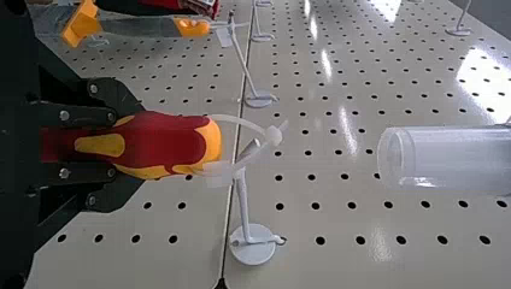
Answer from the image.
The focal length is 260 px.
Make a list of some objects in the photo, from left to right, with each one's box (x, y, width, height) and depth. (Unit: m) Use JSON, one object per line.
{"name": "orange handled tool", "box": [61, 0, 150, 47], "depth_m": 0.264}
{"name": "white metal hook", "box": [228, 12, 50, 96], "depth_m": 0.312}
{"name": "white metal hook", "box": [229, 138, 58, 127], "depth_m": 0.187}
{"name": "white metal hook", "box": [251, 0, 24, 42], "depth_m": 0.438}
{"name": "clear plastic tube", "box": [377, 125, 134, 70], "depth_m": 0.105}
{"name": "white metal hook", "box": [446, 0, 25, 36], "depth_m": 0.417}

